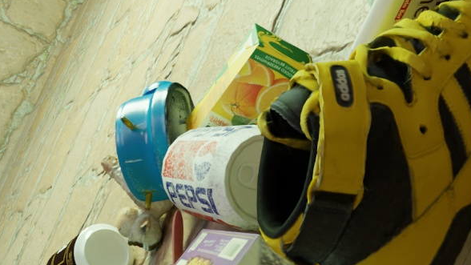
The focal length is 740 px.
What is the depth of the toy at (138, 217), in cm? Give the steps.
Endpoints: (100, 162), (165, 215)
True size: about 9.2 cm
Apparent size = sqrt((165 - 100)^2 + (215 - 162)^2) = 84 px
Distance from the camera = focal length * true size / apparent size = 740 * 9.2 / 84 = 81.0 cm
